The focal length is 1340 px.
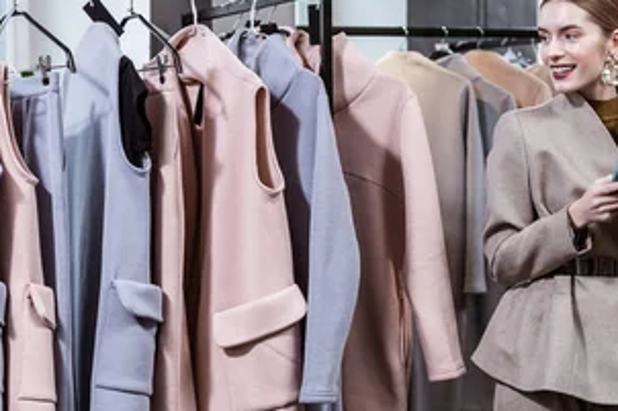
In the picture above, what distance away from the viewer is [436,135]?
11.0ft

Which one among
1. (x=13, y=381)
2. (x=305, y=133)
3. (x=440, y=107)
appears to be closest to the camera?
(x=13, y=381)

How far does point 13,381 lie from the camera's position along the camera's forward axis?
2.19 m

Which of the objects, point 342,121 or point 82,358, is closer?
point 82,358

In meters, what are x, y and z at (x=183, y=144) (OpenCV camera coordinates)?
(-0.23, -0.11, 2.53)

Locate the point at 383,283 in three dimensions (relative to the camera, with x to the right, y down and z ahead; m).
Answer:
(0.16, 0.17, 2.93)

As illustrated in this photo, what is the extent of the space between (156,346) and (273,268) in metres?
0.25

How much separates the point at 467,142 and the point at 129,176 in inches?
48.9

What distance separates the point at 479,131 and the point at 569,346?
0.96 meters

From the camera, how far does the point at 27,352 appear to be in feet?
7.21

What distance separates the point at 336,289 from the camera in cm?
248

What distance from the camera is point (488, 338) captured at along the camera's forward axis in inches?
105

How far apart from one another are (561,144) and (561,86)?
116 millimetres

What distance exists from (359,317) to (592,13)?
2.78 feet

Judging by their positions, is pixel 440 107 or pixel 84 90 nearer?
pixel 84 90

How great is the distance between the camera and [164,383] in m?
2.39

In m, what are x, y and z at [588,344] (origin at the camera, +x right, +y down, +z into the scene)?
(0.53, 0.27, 2.53)

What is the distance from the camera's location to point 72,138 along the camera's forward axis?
245 cm

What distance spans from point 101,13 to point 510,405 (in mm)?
1086

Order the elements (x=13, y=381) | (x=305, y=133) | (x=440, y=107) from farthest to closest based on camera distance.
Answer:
1. (x=440, y=107)
2. (x=305, y=133)
3. (x=13, y=381)

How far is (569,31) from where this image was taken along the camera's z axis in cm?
260

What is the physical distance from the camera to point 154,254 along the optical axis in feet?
7.95

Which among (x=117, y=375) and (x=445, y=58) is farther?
(x=445, y=58)
